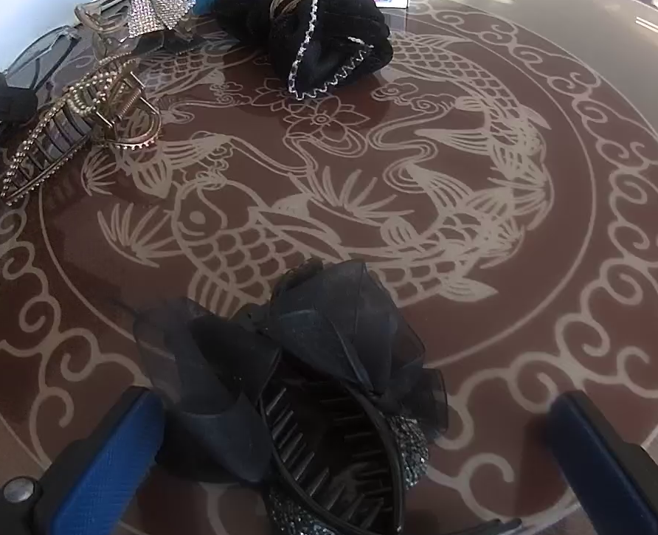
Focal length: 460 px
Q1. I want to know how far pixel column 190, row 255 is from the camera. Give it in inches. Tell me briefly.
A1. Estimated at 5.8 inches.

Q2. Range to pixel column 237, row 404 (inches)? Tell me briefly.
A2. Its depth is about 3.6 inches.

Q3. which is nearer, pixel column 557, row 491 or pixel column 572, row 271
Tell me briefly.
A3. pixel column 557, row 491

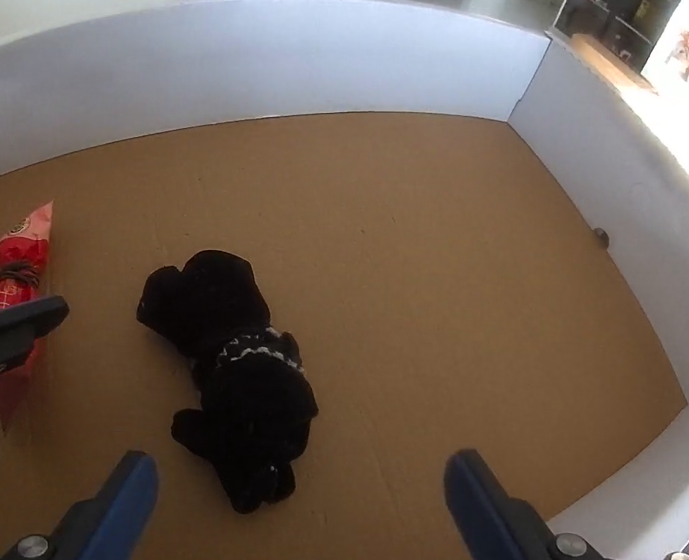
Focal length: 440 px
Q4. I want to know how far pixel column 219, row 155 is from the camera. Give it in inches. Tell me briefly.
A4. Estimated at 11.3 inches.

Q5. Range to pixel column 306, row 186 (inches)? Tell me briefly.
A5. Its depth is about 11.1 inches.

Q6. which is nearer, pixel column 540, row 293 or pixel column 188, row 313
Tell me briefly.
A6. pixel column 188, row 313

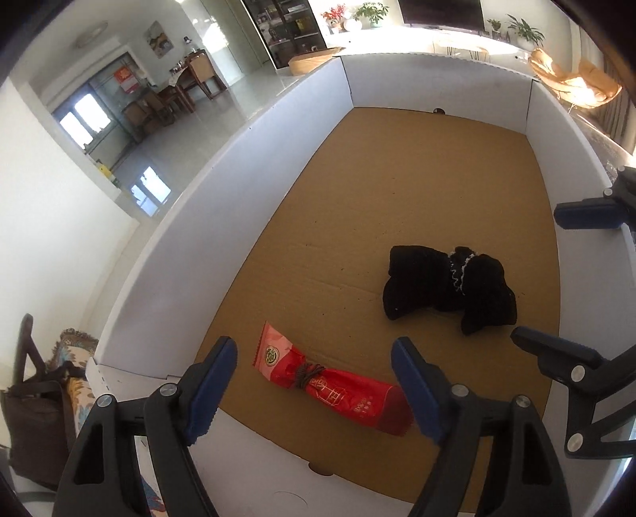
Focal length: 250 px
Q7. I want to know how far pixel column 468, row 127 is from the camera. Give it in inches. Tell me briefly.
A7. Estimated at 10.3 inches.

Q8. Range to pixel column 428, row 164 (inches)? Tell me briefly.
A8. Its depth is about 9.9 inches.

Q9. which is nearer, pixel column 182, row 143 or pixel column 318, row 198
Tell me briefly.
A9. pixel column 318, row 198

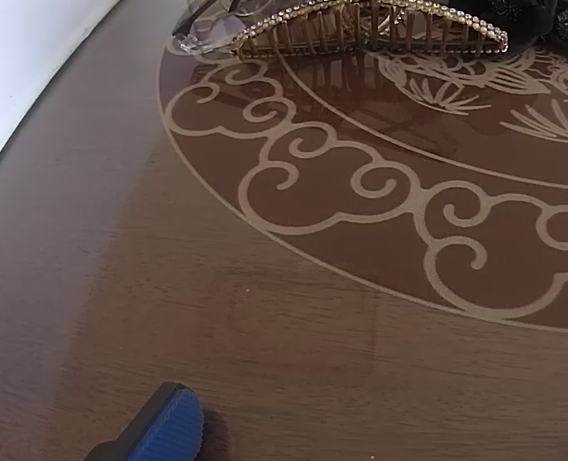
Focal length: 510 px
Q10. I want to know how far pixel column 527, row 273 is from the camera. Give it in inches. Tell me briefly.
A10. Estimated at 4.9 inches.

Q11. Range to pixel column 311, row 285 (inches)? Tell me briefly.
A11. Its depth is about 5.4 inches.

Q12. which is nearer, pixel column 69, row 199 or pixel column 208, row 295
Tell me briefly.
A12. pixel column 208, row 295

